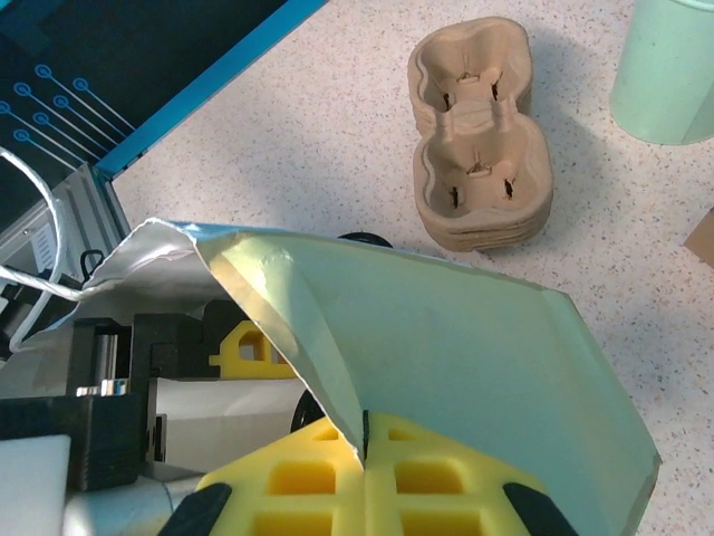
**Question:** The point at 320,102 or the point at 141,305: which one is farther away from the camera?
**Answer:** the point at 320,102

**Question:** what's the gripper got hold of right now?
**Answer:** it's pinching the edge of a light green sheet or bag with a silvery inside.

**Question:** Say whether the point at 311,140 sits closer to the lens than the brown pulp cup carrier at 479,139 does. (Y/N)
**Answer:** N

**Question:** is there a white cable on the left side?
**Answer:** yes, there is

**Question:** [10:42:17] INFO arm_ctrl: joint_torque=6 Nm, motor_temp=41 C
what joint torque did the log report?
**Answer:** the log reported a joint torque of 6 Nm.

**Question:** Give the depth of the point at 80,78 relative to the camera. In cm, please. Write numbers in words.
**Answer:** fifty-nine centimetres

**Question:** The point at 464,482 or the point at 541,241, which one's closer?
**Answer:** the point at 464,482

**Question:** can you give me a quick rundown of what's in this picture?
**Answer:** a yellow gripper is over a pale speckled surface, with a light green sheet or bag that looks silvery on the inside. past it there's a brown molded pulp cup carrier and part of a mint green container. on the left there's a dark panel with a blue edge, plus a white cable and some metal and black hardware.

